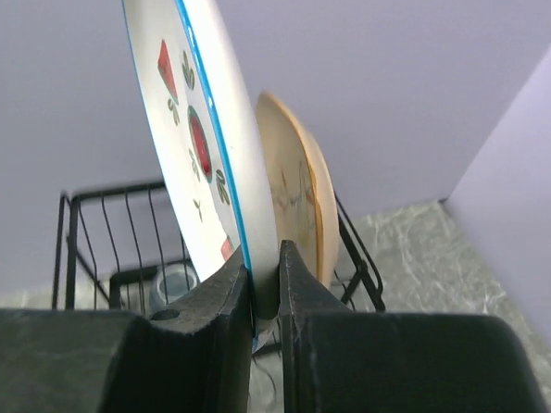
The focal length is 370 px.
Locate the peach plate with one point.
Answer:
(303,196)

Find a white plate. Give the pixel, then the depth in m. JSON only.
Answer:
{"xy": [196, 122], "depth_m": 0.184}

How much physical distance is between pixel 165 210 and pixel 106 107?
7.14 inches

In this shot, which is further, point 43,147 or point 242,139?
point 43,147

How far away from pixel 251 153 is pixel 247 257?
0.031 metres

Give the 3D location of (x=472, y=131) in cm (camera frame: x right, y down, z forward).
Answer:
(33.6, -12.7, 60.9)

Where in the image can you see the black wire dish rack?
(89, 194)

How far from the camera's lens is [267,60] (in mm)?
400

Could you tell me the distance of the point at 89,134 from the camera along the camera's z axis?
1.324ft

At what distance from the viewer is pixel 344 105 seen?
482 millimetres

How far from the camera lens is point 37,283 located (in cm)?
56.9

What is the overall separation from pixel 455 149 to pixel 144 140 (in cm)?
51.4

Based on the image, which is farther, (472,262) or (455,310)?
(472,262)

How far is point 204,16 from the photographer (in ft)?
0.317

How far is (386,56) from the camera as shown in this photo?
44.0cm

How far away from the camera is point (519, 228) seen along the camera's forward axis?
61.2 centimetres

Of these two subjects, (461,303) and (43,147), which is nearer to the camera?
(43,147)

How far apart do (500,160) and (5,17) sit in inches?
27.43

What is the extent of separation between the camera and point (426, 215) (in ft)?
2.372

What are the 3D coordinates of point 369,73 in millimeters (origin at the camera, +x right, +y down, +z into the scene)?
(118, -167, 454)
